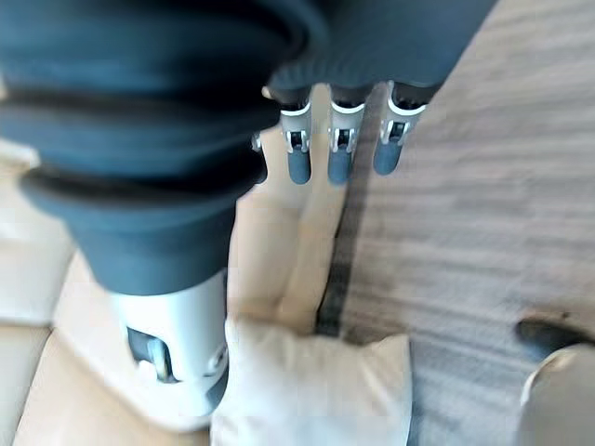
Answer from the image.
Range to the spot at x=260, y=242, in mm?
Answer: About 511 millimeters
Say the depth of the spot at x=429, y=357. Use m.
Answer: About 0.587 meters
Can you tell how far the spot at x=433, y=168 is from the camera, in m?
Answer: About 0.683 meters
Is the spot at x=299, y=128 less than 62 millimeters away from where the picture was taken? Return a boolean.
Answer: False
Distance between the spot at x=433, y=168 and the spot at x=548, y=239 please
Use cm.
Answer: About 25.7 centimeters
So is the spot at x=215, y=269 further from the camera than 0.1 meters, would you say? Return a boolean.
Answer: False
